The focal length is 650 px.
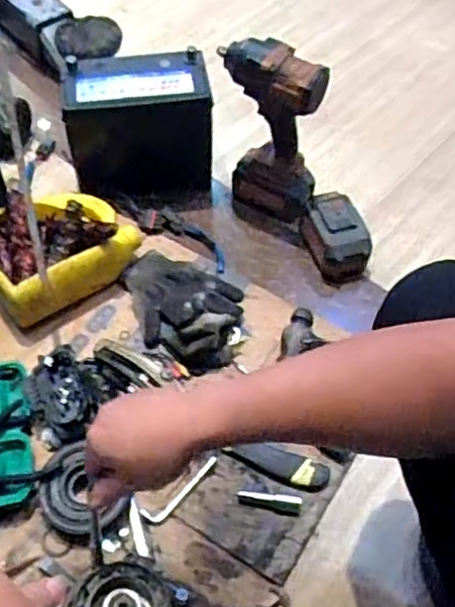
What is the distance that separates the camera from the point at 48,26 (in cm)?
122.7

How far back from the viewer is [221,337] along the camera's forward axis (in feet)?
3.153

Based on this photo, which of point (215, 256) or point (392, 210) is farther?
point (392, 210)

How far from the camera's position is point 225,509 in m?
0.825

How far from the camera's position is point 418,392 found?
0.466m

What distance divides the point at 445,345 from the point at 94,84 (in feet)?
2.395

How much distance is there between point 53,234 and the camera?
937mm

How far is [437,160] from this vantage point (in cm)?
128.4

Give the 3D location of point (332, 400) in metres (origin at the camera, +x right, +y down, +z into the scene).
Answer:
(0.077, 0.071, 0.483)

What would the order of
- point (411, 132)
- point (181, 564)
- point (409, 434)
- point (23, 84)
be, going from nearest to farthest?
point (409, 434)
point (181, 564)
point (23, 84)
point (411, 132)

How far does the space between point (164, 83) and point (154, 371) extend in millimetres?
452

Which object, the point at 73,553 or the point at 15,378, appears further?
the point at 15,378

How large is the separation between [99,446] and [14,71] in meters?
1.133

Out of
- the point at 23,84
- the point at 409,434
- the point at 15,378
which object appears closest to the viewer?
the point at 409,434

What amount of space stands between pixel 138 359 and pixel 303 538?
0.332 meters

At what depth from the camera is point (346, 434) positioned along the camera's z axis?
48.8 centimetres

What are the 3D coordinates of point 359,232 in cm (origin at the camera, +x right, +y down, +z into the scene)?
(21.0, -11.3, 104.2)

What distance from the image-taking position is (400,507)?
82.7 centimetres

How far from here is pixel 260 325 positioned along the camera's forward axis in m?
0.991

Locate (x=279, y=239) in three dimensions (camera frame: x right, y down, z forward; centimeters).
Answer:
(9.0, -11.1, 112.5)

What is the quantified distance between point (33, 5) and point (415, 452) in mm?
1199

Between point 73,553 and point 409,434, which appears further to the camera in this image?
point 73,553

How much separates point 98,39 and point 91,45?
0.103 ft
